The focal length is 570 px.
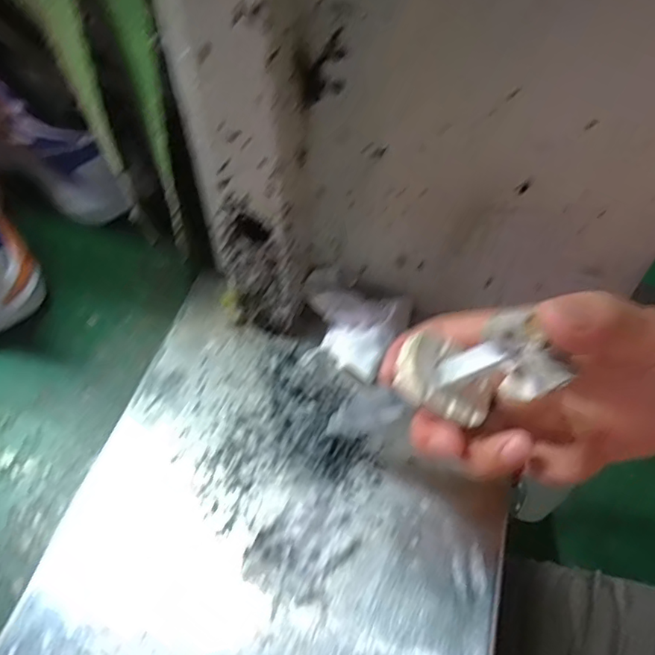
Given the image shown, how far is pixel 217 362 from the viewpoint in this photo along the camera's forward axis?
0.375m

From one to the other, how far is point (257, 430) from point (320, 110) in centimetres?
18.6

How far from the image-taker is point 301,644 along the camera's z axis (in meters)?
0.280

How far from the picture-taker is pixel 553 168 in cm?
28.0

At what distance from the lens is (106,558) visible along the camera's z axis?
0.304 meters

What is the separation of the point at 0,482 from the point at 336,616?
224 mm

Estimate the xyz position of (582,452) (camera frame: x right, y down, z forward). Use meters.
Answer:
(0.109, 0.054, 0.245)

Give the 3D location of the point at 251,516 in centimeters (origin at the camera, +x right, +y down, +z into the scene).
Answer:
(-4.2, 10.4, 31.4)

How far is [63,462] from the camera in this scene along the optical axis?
36.1 centimetres

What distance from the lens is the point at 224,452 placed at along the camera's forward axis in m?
0.340

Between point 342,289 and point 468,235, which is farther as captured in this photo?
point 342,289

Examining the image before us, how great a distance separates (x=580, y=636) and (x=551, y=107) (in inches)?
14.97

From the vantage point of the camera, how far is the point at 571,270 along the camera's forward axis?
1.090 feet

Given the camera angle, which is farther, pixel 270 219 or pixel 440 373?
pixel 270 219

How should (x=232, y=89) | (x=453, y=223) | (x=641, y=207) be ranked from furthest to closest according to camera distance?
(x=453, y=223)
(x=641, y=207)
(x=232, y=89)

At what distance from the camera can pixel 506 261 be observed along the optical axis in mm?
334

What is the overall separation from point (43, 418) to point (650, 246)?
0.383 m

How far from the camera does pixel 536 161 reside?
280 mm

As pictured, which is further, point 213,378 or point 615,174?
point 213,378

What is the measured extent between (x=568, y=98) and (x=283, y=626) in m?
0.282

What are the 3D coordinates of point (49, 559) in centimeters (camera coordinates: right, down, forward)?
(-14.7, 12.3, 30.2)

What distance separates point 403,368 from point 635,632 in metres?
0.337

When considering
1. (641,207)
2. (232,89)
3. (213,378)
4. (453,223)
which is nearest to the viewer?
(232,89)
